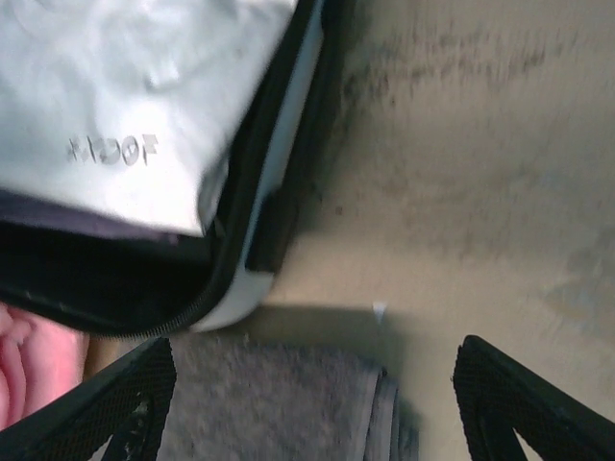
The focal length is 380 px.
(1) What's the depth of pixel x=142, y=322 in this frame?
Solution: ~19.9 cm.
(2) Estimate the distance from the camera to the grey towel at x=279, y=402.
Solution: ~21.8 cm.
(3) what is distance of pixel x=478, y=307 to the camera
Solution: ~24.5 cm.
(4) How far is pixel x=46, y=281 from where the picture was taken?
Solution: ~23.4 cm.
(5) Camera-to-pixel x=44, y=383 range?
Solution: ~28.0 cm.
